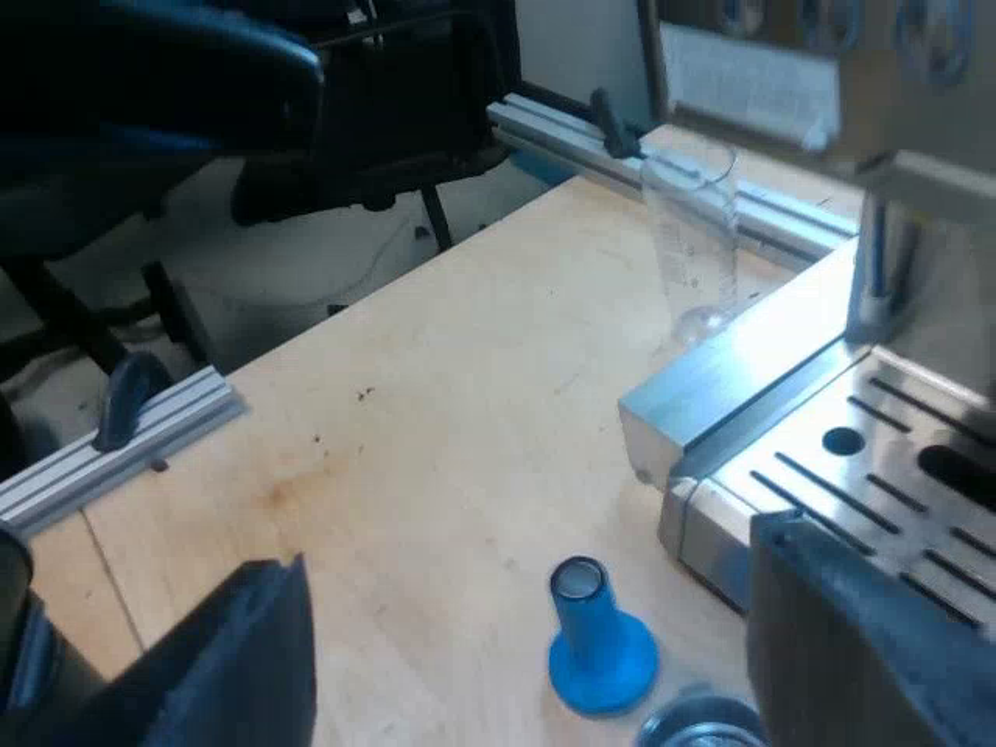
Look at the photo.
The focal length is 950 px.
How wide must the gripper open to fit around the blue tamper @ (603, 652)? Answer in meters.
My estimate is 0.045 meters.

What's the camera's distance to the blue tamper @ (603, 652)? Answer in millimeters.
411 millimeters, roughly.

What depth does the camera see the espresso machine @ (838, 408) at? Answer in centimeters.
Its depth is about 44.6 centimeters.

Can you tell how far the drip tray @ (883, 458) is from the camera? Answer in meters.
It's about 0.419 meters away.

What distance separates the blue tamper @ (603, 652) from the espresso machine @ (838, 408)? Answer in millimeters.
About 158 millimeters.

